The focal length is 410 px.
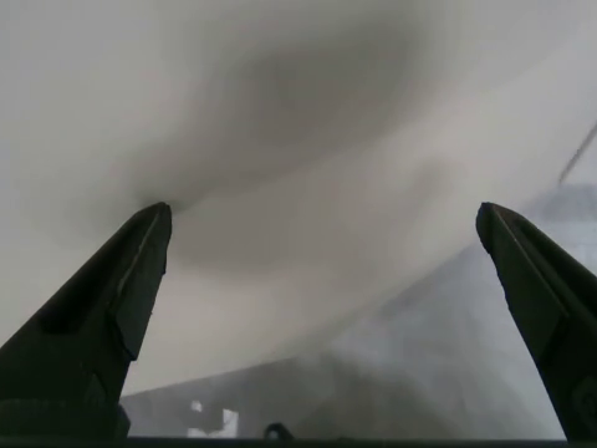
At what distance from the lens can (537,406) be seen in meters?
0.567

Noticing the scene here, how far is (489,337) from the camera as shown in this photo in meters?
0.607

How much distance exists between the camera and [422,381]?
0.629m

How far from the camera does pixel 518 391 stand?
58.0 cm

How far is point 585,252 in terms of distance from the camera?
577 millimetres

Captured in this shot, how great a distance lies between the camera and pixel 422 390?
627mm

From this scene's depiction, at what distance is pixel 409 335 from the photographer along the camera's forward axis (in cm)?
65.2

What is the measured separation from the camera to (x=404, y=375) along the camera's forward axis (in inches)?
25.22

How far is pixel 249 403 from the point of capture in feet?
2.406
